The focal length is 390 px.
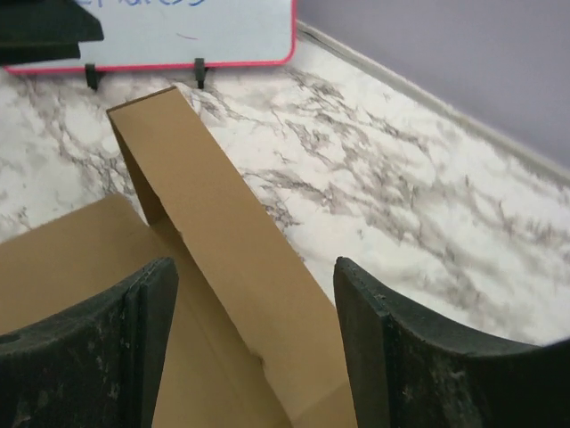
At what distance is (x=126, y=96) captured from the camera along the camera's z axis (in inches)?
21.35

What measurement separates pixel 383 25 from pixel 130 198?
0.447 m

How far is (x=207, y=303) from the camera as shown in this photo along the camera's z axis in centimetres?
41.2

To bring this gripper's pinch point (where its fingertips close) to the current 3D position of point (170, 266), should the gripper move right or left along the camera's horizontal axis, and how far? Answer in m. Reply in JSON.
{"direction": "left", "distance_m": 0.029}

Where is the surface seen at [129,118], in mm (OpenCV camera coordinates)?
(-120, -74, 293)

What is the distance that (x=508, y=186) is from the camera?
532 mm

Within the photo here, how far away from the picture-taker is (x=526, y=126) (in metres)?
0.564

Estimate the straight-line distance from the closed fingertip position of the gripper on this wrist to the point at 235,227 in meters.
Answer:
0.104

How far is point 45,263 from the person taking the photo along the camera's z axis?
0.415 m

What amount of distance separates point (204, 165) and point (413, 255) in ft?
0.976

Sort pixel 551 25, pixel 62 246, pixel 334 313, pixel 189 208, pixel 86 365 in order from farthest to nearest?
pixel 551 25
pixel 62 246
pixel 189 208
pixel 334 313
pixel 86 365

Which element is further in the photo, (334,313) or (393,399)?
(334,313)

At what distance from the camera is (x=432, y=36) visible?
0.555 m

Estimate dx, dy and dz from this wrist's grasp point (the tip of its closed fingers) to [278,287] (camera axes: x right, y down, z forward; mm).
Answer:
(8, 24, 84)

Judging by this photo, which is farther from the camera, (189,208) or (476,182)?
(476,182)

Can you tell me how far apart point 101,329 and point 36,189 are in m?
0.464

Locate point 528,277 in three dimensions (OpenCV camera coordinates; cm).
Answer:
(28.9, 7.6, 46.8)

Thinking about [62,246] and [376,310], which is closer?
[376,310]

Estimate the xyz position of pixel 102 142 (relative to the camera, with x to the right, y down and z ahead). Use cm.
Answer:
(-24.2, -9.5, 50.1)

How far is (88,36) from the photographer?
23.3 cm

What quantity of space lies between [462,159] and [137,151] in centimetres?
44.7

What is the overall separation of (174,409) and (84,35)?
32.3cm

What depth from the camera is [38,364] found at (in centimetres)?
5.9

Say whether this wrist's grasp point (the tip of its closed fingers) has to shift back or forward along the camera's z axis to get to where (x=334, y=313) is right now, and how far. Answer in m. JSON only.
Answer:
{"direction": "forward", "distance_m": 0.080}

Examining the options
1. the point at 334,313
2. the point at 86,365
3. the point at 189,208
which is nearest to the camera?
the point at 86,365

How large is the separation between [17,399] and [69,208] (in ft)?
1.491

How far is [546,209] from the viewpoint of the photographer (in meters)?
0.521
